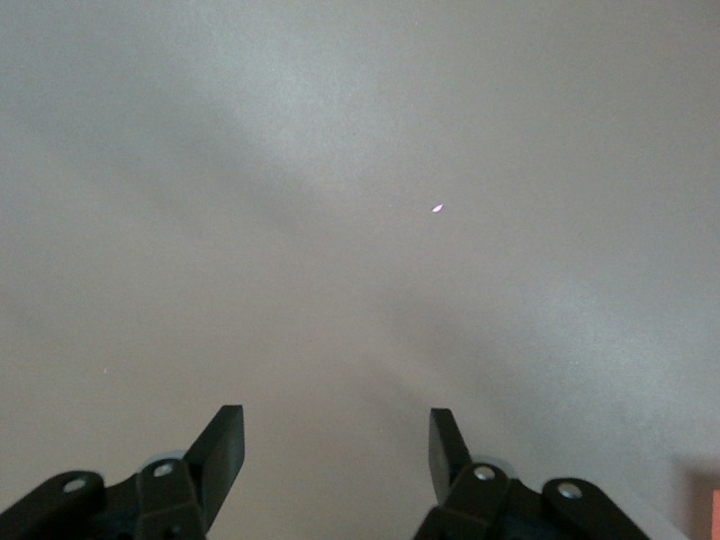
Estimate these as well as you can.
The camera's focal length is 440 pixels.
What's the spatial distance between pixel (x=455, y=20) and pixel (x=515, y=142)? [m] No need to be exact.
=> 0.10 metres
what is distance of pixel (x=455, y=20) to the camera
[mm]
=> 322 millimetres
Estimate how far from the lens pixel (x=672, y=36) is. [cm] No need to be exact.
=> 31 centimetres
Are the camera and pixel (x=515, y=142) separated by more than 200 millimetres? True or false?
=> true
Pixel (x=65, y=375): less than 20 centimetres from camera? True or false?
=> false
